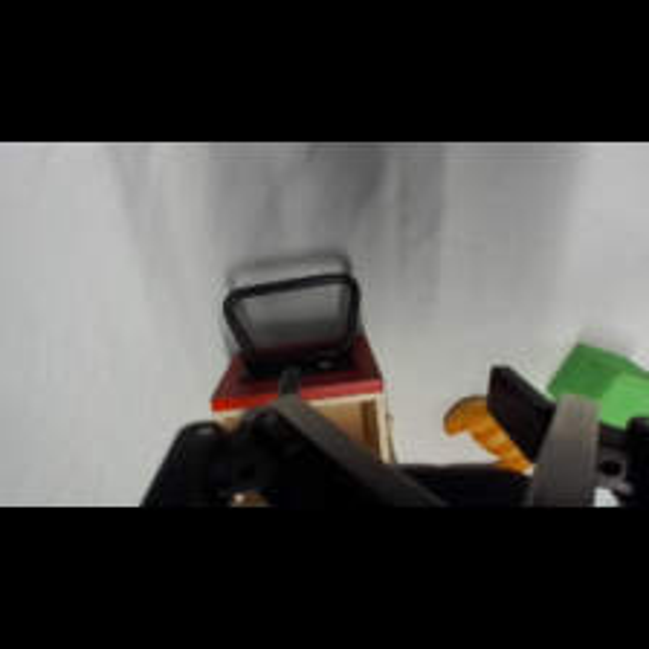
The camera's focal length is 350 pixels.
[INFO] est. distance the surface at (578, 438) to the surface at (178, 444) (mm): 104
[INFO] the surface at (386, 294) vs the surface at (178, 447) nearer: surface at (178, 447)
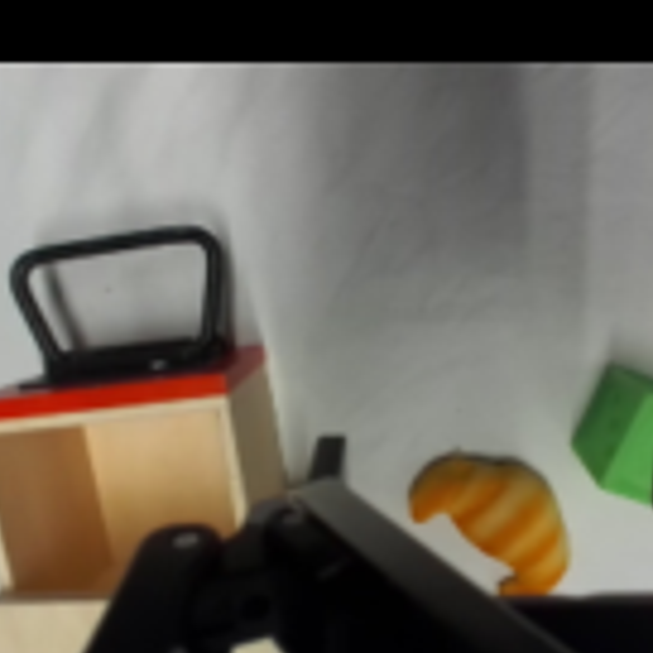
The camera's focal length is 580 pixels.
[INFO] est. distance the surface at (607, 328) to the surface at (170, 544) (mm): 285
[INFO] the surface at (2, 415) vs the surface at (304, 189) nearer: surface at (2, 415)
